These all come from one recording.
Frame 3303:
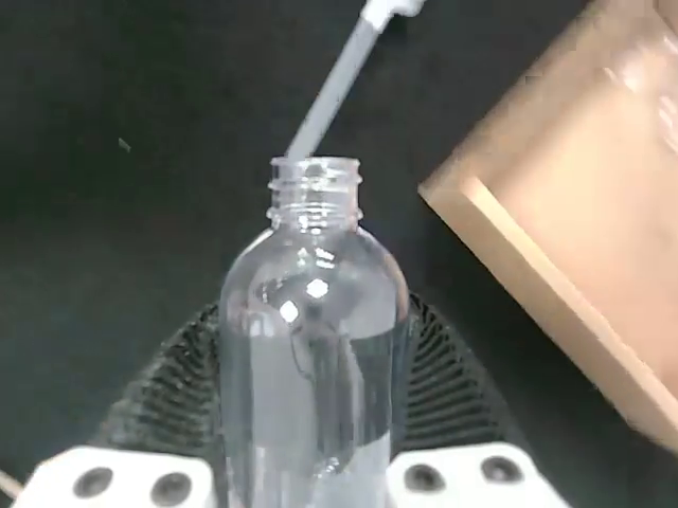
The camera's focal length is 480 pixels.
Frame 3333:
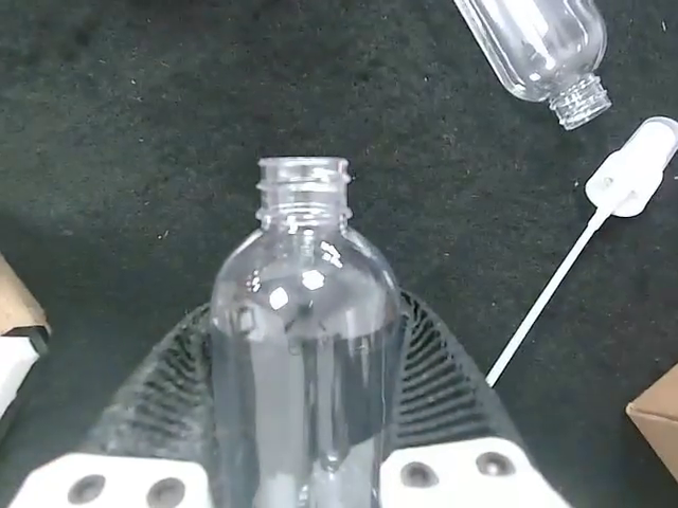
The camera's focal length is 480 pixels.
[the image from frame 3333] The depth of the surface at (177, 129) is 20.3 centimetres.
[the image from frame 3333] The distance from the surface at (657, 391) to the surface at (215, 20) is 23.8 centimetres.
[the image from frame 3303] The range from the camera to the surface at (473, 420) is 8.8 centimetres.
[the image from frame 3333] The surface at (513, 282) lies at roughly 19.9 centimetres from the camera.
